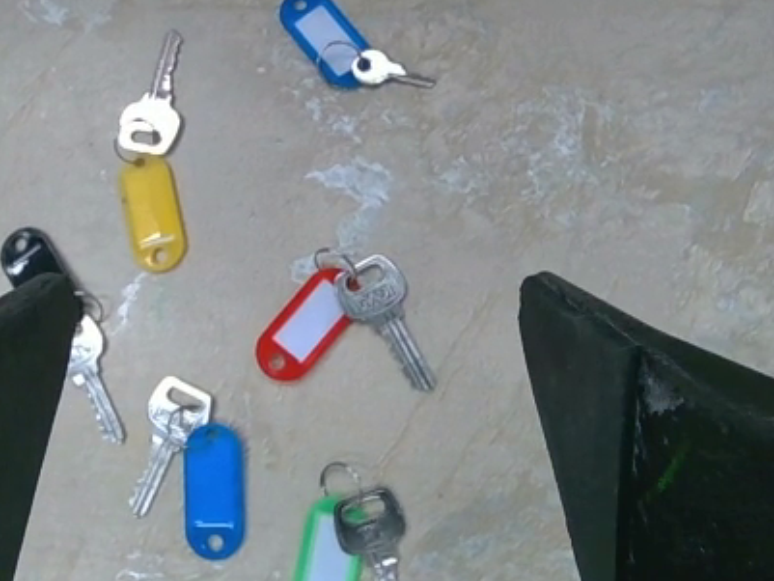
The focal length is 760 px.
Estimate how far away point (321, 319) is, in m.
0.285
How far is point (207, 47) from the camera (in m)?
0.317
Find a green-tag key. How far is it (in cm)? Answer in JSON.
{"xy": [329, 574], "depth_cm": 26.8}
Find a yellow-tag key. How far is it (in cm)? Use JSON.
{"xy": [147, 184], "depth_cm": 30.7}
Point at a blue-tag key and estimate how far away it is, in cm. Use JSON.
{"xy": [213, 450], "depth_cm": 28.1}
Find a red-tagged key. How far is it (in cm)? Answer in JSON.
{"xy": [311, 323], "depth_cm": 28.5}
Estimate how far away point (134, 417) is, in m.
0.293
